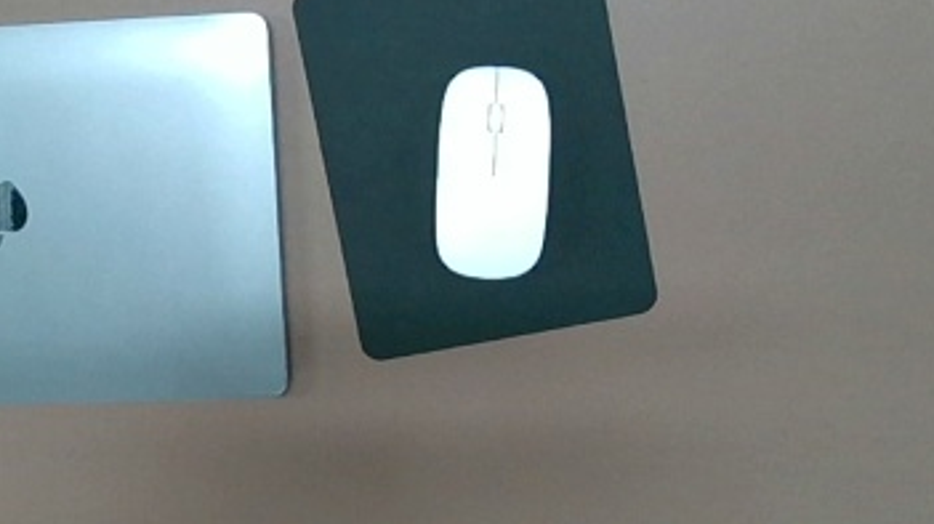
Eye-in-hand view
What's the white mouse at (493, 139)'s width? approximately 59 millimetres
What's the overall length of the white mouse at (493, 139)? approximately 112 millimetres
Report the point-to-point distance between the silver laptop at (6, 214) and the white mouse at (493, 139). approximately 269 millimetres
